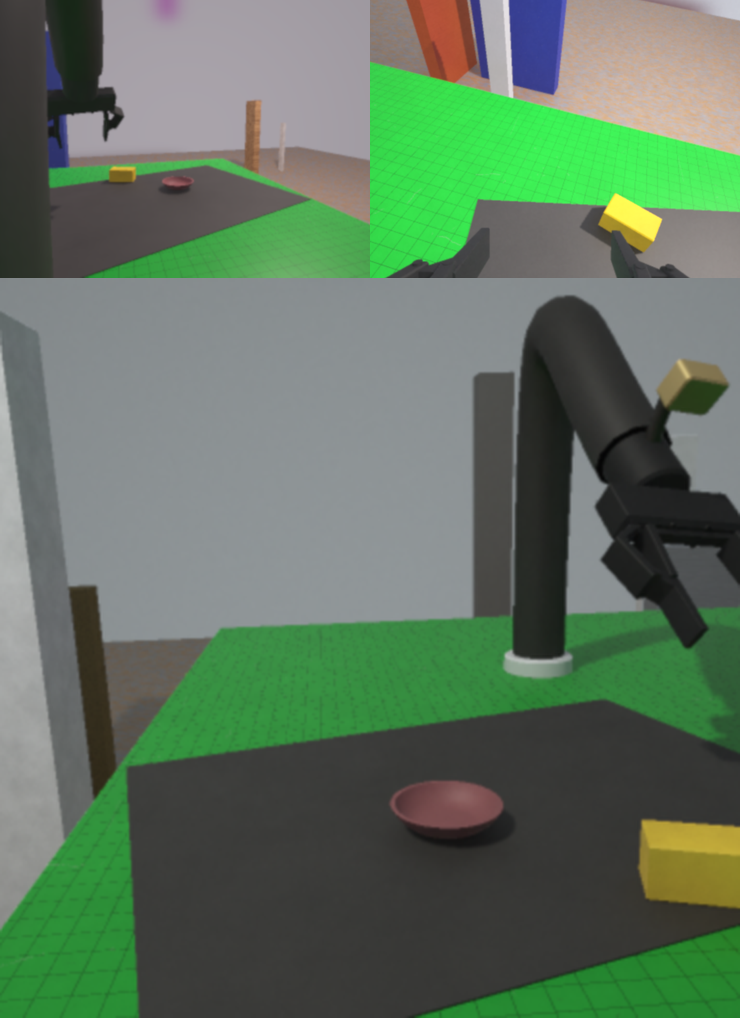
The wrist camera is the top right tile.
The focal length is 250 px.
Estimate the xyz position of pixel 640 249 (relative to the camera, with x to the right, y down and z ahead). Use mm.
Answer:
(109, 140, 298)

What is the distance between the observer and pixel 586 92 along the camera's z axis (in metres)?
1.884

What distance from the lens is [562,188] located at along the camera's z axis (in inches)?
14.33

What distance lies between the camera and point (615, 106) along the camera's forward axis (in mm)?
1790

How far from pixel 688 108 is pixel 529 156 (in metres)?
1.819

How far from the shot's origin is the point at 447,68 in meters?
1.697

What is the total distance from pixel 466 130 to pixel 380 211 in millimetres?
174

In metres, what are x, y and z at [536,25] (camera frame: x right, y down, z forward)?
(-0.109, -0.679, 1.526)

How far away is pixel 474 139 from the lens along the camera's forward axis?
423 mm

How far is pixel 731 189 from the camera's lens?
38.7cm

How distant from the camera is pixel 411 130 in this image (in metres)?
0.426

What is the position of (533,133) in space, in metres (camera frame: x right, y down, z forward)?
(-0.039, -0.009, 0.445)

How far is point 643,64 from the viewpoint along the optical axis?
91.09 inches

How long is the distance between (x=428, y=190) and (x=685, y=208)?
14.68 inches

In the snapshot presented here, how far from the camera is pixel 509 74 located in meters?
1.378
